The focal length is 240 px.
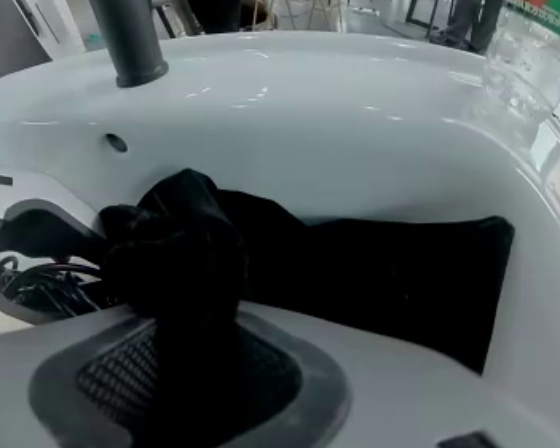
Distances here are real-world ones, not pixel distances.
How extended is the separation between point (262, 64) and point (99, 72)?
0.501 feet

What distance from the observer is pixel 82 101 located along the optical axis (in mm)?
130

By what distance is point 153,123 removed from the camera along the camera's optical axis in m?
0.130

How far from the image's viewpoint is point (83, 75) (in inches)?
5.79

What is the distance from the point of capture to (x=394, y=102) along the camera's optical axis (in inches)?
5.41

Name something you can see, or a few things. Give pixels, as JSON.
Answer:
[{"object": "black bag", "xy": [382, 262]}]

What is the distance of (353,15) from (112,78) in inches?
96.56

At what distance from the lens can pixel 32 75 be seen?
15.3 centimetres

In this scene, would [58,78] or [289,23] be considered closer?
[58,78]

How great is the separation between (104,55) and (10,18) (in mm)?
1040

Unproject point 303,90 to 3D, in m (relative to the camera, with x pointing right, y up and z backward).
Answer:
(0.019, 0.081, -0.139)

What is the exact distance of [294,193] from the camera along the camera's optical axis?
0.509 ft

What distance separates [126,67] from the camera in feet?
0.409

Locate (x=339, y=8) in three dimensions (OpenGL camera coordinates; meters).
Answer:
(0.711, 1.924, -1.801)

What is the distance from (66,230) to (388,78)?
0.768 ft

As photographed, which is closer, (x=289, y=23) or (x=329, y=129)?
(x=329, y=129)

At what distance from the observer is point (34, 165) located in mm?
154
